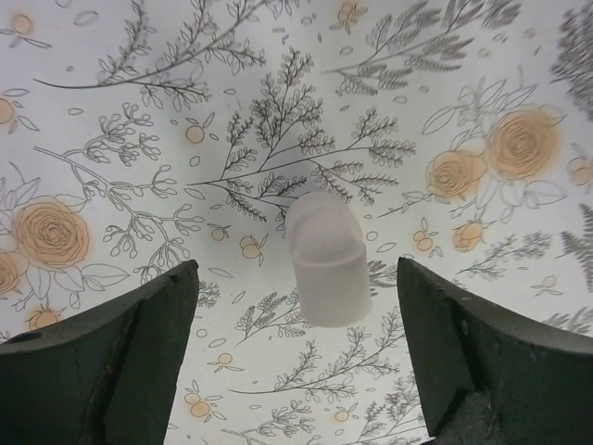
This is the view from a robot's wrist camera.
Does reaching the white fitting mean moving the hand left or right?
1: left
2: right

2

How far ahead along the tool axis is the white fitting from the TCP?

1.6 centimetres

